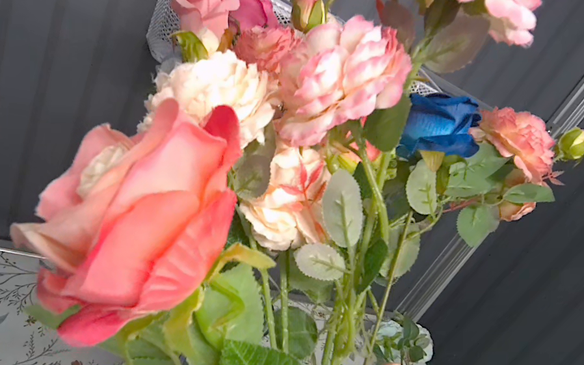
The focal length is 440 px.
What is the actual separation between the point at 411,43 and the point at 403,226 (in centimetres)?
14.8

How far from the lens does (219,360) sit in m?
0.17

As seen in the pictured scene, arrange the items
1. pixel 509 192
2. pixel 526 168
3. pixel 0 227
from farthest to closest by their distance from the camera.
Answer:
pixel 0 227 → pixel 509 192 → pixel 526 168

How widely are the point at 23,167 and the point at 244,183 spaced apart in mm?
530

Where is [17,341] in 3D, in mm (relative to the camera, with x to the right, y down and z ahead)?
(-345, 186, 495)

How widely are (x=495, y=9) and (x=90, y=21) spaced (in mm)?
503

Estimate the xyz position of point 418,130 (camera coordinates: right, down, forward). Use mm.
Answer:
(82, -31, 310)

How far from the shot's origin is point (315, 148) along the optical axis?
0.23m

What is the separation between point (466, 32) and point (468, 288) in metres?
0.90

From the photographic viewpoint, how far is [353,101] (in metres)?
0.20

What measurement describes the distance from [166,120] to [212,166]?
18 millimetres

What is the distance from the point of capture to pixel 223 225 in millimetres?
132

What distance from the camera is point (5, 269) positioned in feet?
1.87

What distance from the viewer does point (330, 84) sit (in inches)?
7.89

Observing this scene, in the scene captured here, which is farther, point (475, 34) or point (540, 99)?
point (540, 99)

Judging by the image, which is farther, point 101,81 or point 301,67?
point 101,81

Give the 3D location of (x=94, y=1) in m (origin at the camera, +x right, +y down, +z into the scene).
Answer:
(-0.248, -0.209, 0.537)

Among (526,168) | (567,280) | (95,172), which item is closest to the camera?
(95,172)

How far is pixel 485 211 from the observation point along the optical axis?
462 millimetres

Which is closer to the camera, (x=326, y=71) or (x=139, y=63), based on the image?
(x=326, y=71)

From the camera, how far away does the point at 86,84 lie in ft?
1.90

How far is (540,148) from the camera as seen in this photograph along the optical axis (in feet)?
1.34
